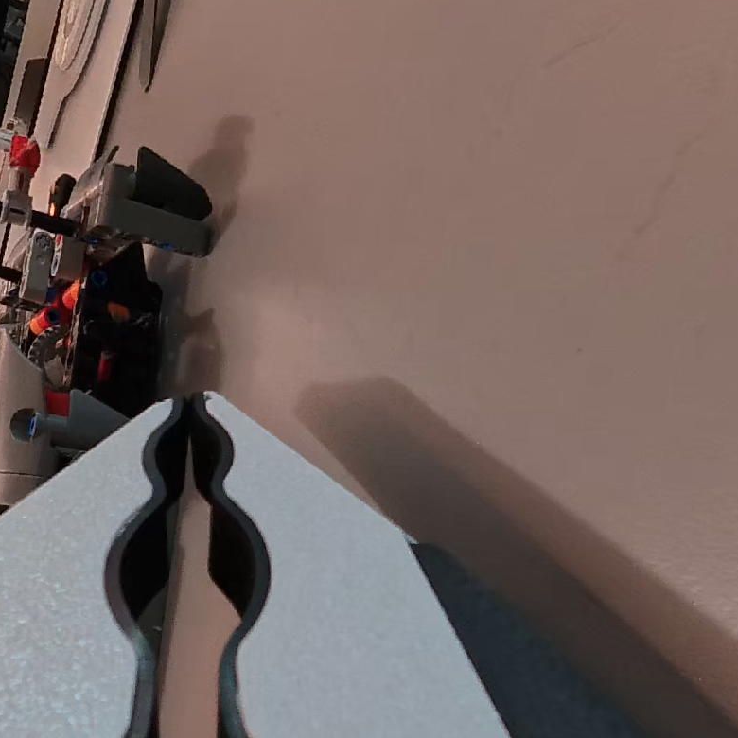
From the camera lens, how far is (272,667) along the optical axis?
0.244 ft

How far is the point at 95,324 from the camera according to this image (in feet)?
0.673

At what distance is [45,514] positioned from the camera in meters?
0.091

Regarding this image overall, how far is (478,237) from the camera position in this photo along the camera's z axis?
12.8 centimetres

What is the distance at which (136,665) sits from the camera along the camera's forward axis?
71 millimetres

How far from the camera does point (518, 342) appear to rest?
0.116m

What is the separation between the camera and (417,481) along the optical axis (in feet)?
0.406

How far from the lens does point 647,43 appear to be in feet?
0.371
